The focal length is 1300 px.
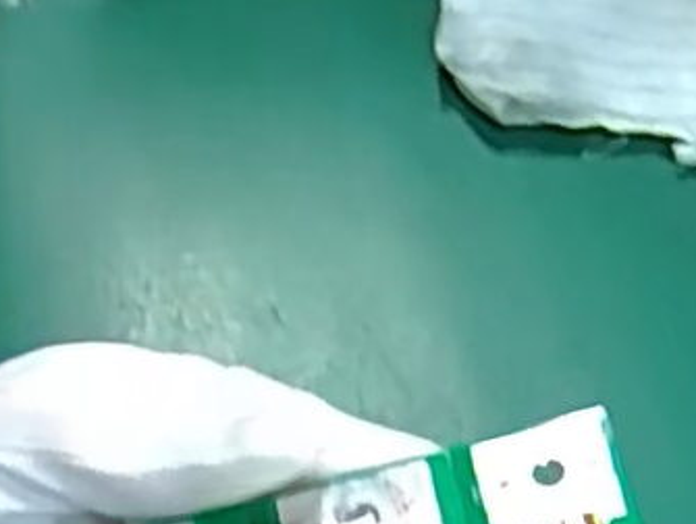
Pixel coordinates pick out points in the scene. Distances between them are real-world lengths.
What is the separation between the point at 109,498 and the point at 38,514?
19 millimetres

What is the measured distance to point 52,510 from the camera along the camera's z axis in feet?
0.902

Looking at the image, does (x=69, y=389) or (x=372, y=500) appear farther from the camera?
(x=69, y=389)

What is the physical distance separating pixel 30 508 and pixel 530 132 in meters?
0.217

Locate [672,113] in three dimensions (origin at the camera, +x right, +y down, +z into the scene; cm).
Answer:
(10.6, -4.9, 42.1)

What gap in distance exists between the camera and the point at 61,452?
267mm

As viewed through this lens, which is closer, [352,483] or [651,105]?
[352,483]

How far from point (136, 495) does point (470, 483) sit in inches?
2.62

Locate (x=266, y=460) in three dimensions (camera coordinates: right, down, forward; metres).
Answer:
(-0.015, 0.038, 0.249)

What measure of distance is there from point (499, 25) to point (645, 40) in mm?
49

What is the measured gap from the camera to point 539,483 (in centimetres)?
25.3

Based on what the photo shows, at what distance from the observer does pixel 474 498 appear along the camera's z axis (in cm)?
25.1

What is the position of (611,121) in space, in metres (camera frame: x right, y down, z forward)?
(0.086, -0.046, 0.420)

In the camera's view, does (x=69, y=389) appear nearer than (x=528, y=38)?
Yes

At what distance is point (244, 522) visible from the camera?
260 millimetres

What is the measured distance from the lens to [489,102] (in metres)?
0.421

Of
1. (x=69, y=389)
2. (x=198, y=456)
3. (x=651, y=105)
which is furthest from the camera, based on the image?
(x=651, y=105)

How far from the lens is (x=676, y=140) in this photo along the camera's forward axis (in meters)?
0.417

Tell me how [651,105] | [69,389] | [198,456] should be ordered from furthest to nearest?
[651,105] → [69,389] → [198,456]

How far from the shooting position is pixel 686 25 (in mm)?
431

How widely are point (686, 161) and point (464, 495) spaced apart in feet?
0.672

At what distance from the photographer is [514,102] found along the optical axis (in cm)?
41.9

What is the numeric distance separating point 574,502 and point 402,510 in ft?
0.111
